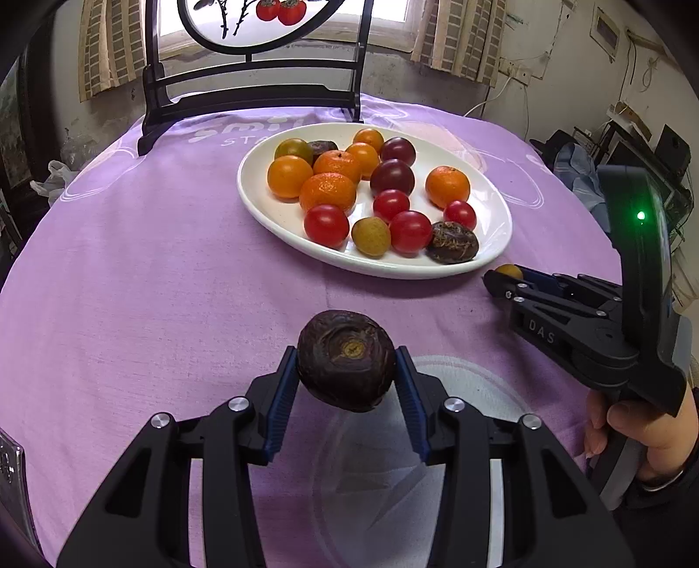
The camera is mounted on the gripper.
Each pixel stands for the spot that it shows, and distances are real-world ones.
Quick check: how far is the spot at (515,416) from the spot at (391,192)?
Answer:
18.8 centimeters
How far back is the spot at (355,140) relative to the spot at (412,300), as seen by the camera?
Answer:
9.2 centimeters
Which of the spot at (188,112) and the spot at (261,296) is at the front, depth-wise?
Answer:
the spot at (261,296)
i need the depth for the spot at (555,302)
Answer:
12.5 centimeters
